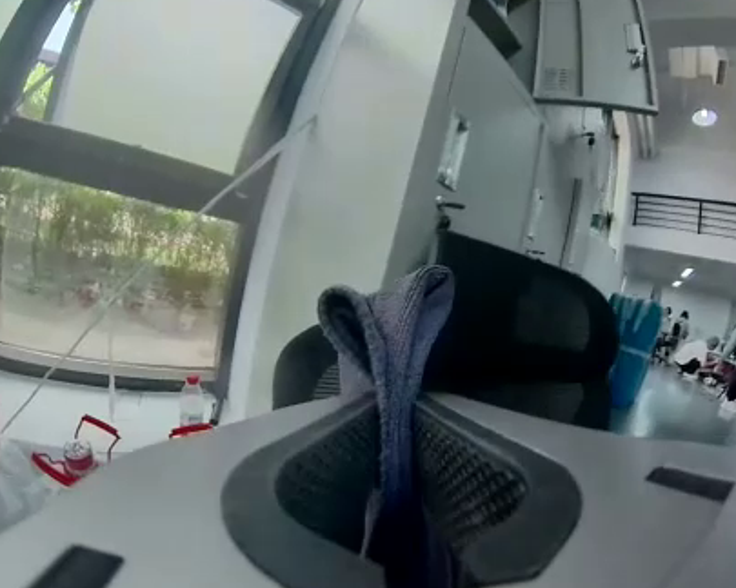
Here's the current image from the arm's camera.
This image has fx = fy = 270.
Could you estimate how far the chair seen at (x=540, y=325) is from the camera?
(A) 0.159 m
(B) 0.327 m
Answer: B
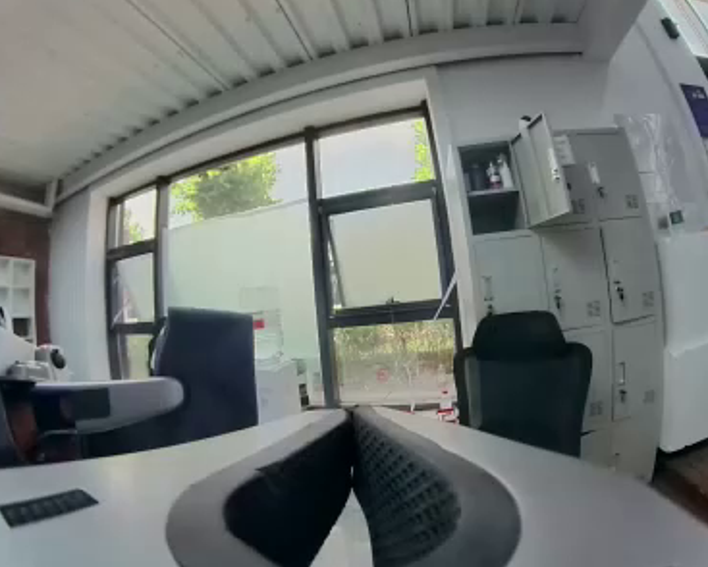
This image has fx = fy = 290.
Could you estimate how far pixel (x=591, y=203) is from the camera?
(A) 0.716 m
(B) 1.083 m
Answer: B
